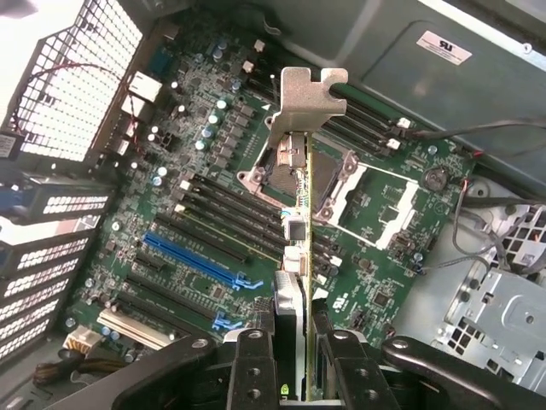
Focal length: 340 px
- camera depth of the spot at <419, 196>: 31 centimeters
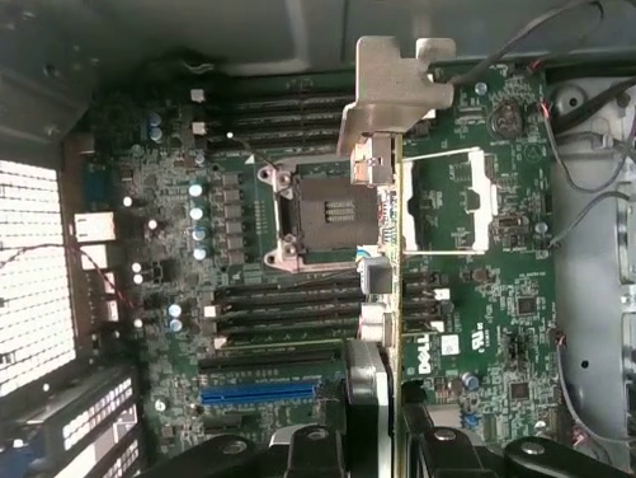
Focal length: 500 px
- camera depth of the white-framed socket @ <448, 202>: 33 centimeters
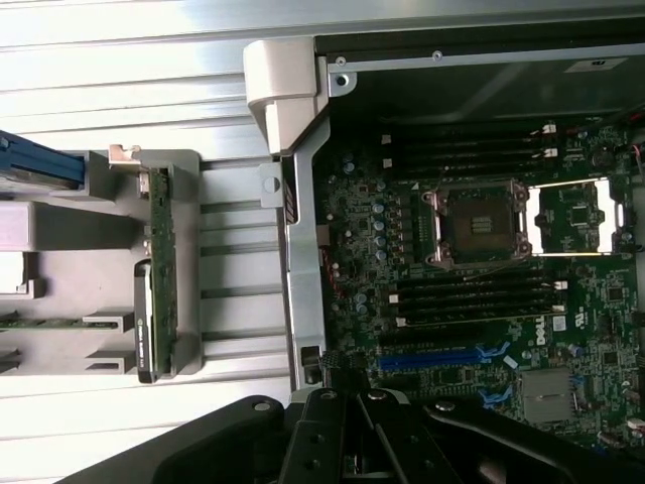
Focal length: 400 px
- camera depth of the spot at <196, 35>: 37 centimeters
